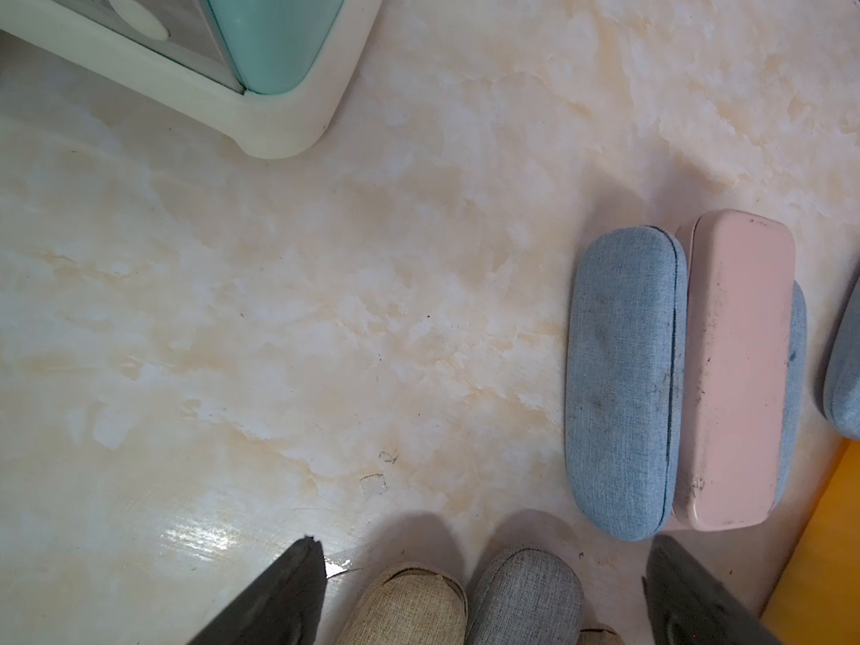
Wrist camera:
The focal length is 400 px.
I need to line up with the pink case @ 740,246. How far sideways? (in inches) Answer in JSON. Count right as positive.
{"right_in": 5.4}
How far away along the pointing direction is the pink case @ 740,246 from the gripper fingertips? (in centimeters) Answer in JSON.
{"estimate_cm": 14.3}
